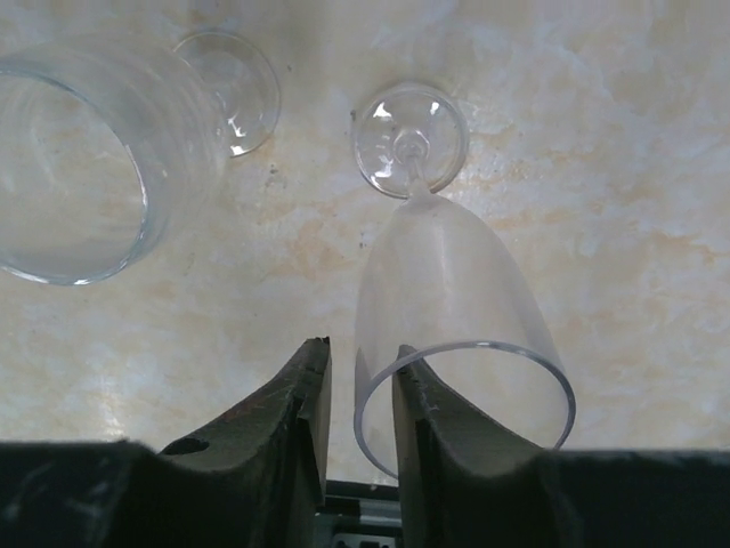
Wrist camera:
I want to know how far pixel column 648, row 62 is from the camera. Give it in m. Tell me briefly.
Somewhere near 0.277 meters.
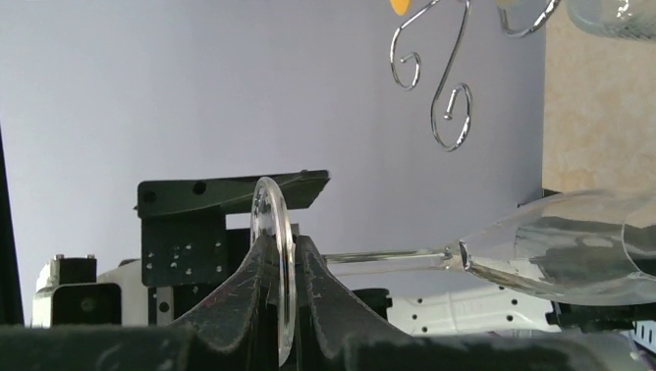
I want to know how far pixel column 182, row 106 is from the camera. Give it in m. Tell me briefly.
Somewhere near 0.712 meters.
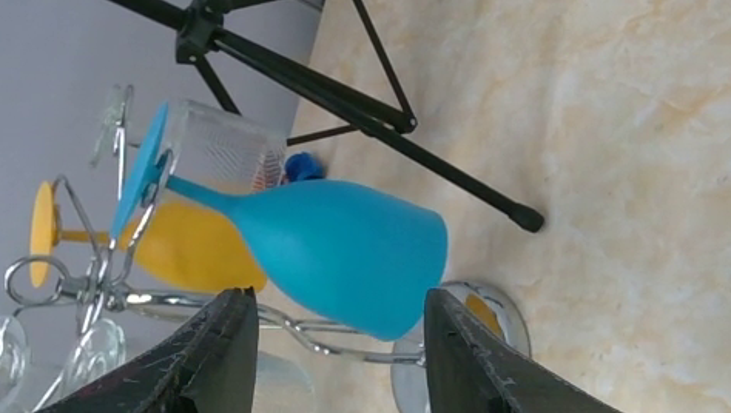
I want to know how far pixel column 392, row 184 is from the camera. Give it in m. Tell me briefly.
Somewhere near 0.724 meters.
